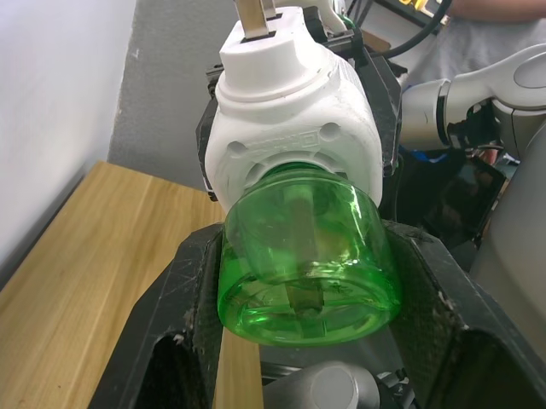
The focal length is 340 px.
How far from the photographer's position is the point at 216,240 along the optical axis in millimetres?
83

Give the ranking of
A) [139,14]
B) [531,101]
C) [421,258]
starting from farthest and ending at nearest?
[139,14] > [531,101] > [421,258]

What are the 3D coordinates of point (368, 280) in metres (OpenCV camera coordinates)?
(0.020, 0.016, 0.069)

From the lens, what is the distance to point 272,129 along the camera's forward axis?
0.089 metres

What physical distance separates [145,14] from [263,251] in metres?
0.582

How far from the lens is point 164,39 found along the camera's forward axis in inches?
21.67

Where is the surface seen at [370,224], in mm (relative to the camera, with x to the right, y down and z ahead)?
(23, 5, 79)

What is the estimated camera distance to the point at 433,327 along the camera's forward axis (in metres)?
0.064

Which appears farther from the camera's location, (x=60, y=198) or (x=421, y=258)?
(x=60, y=198)

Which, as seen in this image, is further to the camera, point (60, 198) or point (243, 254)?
point (60, 198)

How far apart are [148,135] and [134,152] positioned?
49 mm

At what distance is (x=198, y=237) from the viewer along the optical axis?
85mm

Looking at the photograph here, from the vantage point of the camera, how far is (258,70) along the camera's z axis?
84mm

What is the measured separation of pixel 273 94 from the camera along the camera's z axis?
8.6cm

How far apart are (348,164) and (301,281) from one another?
41 millimetres

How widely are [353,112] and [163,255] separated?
360mm

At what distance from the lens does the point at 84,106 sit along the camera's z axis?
45.6 cm

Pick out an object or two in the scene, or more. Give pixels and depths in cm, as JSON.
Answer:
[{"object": "heater", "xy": [290, 111], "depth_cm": 8.6}]
